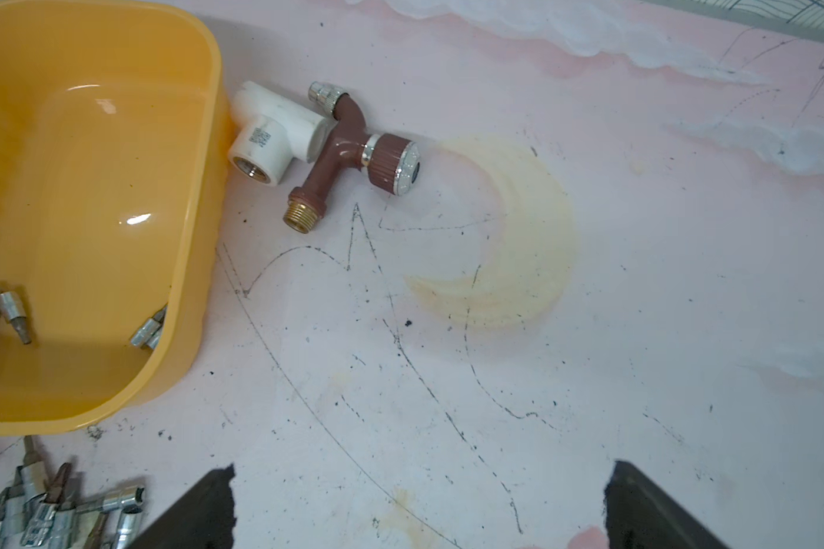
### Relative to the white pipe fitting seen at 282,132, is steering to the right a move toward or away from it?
Away from

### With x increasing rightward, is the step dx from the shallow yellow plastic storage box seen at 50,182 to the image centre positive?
Yes

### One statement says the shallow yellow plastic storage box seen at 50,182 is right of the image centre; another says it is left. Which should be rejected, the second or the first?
The first

